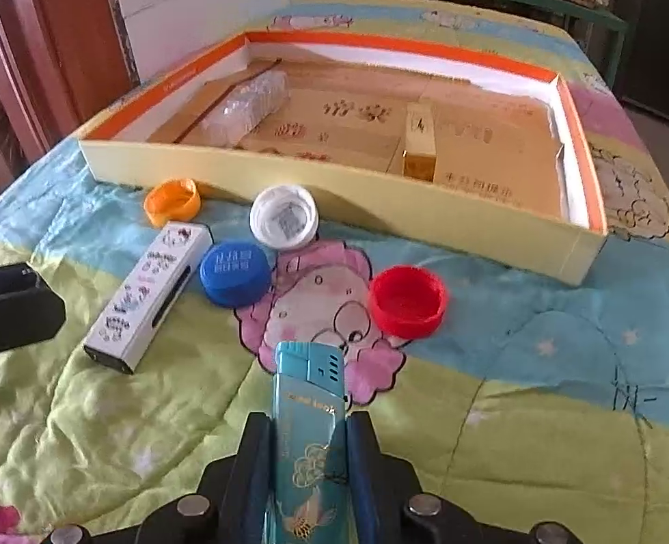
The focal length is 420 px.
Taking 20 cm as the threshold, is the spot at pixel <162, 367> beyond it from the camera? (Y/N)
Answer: N
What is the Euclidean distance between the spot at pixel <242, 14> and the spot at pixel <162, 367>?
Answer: 59.9 cm
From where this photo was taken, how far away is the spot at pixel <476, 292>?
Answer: 17.6 cm
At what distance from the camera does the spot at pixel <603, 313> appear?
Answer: 16.7 cm
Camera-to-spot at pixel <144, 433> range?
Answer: 13.4 cm
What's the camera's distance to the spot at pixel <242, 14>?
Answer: 55.2 cm
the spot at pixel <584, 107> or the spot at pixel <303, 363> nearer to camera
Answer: the spot at pixel <303, 363>
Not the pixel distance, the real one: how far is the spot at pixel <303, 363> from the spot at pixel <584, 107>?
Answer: 37.3 cm
